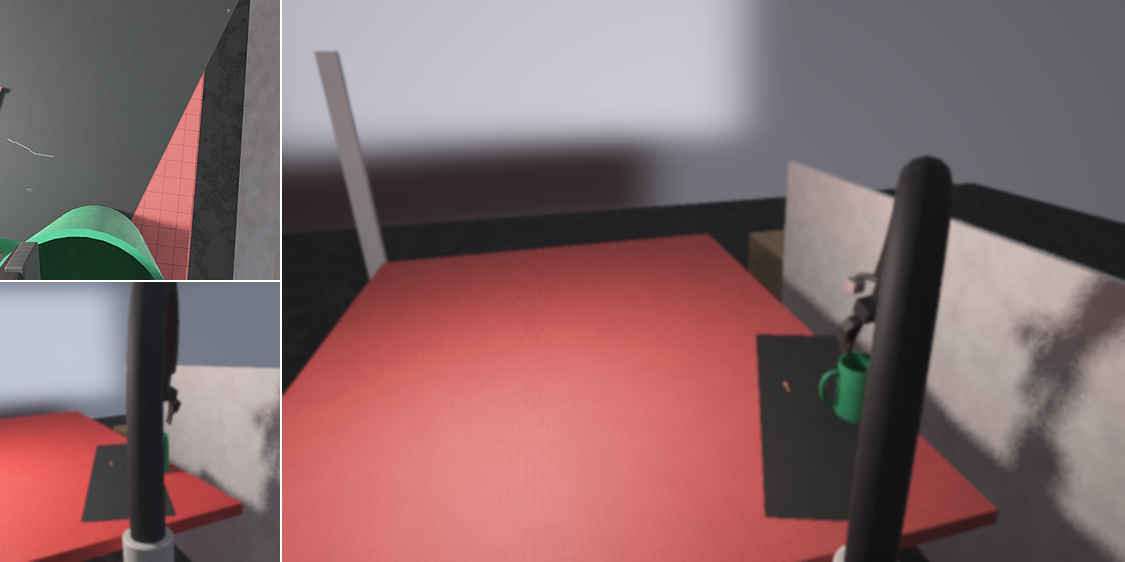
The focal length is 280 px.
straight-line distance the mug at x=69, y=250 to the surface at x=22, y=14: 0.198 m.
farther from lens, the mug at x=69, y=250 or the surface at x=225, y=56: The surface at x=225, y=56.
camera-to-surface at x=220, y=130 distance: 0.978 m.
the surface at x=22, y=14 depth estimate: 0.235 m.
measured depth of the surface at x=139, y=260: 0.114 m.
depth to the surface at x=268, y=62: 0.867 m.
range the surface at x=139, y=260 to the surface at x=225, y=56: 1.006 m.
